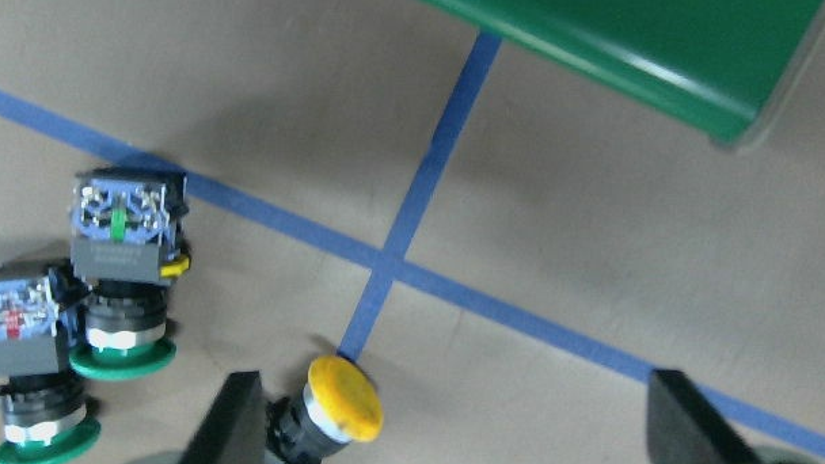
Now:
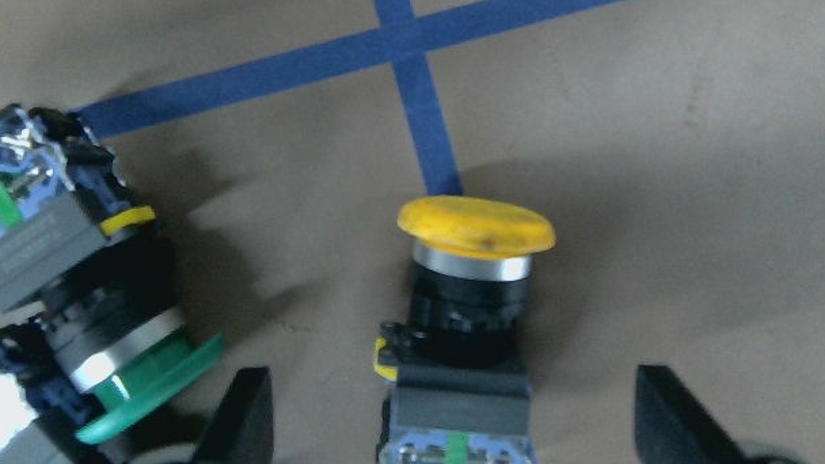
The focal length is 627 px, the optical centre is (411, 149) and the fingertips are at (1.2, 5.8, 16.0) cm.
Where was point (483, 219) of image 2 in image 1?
[350, 405]
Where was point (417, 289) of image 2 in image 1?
[292, 410]
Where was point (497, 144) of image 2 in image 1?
[394, 351]
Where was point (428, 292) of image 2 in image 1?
[296, 417]
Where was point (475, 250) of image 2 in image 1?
[332, 423]
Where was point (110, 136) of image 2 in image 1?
[194, 196]
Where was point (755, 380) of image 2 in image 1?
out of view
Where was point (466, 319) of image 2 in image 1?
[304, 444]
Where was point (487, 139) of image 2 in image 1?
[390, 345]
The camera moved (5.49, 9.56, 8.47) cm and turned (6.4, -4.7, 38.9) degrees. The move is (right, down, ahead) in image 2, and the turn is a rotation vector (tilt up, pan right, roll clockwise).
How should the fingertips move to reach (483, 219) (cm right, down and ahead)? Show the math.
Same point in image 1: (350, 405)
Lens distortion: small
With the camera's turn undone = (350, 405) rotated by (-6.4, 4.7, -38.9) degrees = (604, 451)
Shift in y = 451 - 219 = 232 px
Pixels from centre = 451 - 149 = 302 px
Depth = (focal length * move down - pixels from centre * move ahead) / shift = (627 * 9.56 - 302 * 8.47) / 232 = (5994.12 - 2557.94) / 232 = 3436.18 / 232 = 14.8 cm
Right of the camera = (x - centre x) * depth / focal length = (483 - 411) * 14.8 / 627 = 1.7 cm
Down from the camera = (y - centre y) * depth / focal length = (219 - 149) * 14.8 / 627 = 1.7 cm
Offset = (right, down, depth) - fingertips = (1.7, 1.7, 14.8) - (1.2, 5.8, 16.0) = (0.5, -4.1, -1.2) cm
Between the fingers? no
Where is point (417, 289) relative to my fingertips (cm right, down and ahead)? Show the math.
Same point in image 1: (292, 410)
Lens distortion: small
With the camera's turn undone = (292, 410) rotated by (-6.4, 4.7, -38.9) degrees = (559, 493)
Shift in y = 493 - 289 = 204 px
Pixels from centre = 493 - 149 = 344 px
Depth = (focal length * move down - pixels from centre * move ahead) / shift = (627 * 9.56 - 344 * 8.47) / 204 = (5994.12 - 2913.68) / 204 = 3080.44 / 204 = 15.1 cm
Right of the camera = (x - centre x) * depth / focal length = (417 - 411) * 15.1 / 627 = 0.1 cm
Down from the camera = (y - centre y) * depth / focal length = (289 - 149) * 15.1 / 627 = 3.4 cm
Offset = (right, down, depth) - fingertips = (0.1, 3.4, 15.1) - (1.2, 5.8, 16.0) = (-1.1, -2.4, -0.9) cm
Between the fingers? no
